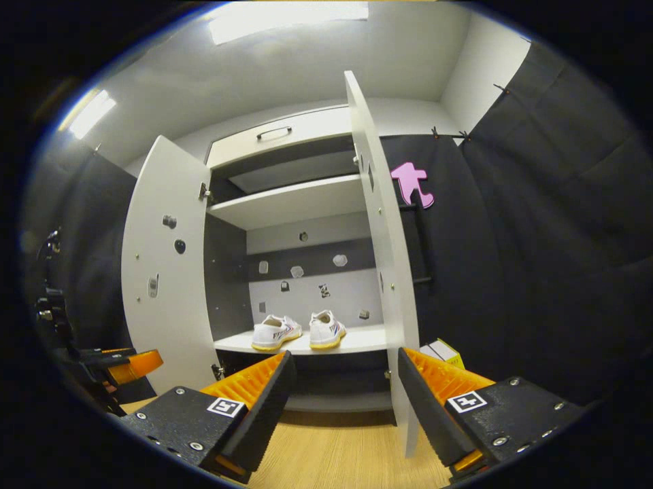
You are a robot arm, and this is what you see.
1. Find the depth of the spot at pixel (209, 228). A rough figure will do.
65 cm.
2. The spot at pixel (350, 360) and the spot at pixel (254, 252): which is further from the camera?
The spot at pixel (254, 252).
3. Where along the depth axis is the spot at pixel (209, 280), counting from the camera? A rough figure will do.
60 cm.
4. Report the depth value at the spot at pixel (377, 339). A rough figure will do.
48 cm.
